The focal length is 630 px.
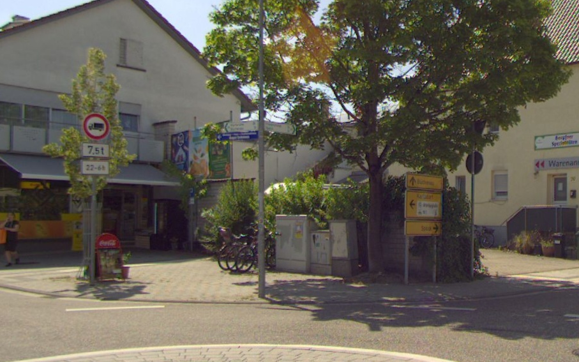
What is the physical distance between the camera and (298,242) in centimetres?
1710

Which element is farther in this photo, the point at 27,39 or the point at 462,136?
the point at 27,39

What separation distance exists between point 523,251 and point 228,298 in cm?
1548

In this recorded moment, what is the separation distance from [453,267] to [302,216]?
4.23 metres

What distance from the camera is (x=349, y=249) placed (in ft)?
51.6

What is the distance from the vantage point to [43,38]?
2557 cm

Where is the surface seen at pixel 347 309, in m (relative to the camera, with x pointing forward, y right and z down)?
(9.95, 0.93, 1.97)

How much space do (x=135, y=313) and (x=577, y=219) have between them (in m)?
20.4

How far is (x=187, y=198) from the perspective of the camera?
23838 mm

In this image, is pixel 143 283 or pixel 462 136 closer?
pixel 143 283

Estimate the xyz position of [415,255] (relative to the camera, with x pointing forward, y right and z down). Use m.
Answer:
(15.61, 3.21, 1.82)

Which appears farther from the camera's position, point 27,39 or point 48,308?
point 27,39

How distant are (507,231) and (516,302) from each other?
16.2 meters

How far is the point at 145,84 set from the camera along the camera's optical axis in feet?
92.3

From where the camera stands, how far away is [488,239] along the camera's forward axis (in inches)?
1085

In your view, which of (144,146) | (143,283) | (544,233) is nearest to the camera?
(143,283)

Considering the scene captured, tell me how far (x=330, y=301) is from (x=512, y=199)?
18.6 m

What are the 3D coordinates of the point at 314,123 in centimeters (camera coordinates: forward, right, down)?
(1418, 59, -123)

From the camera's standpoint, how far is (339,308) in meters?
10.2

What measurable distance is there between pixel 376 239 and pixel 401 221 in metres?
1.08

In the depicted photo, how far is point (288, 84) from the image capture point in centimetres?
1365

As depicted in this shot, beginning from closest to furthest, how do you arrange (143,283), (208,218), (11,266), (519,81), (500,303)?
1. (500,303)
2. (143,283)
3. (519,81)
4. (11,266)
5. (208,218)

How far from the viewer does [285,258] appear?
17557 mm
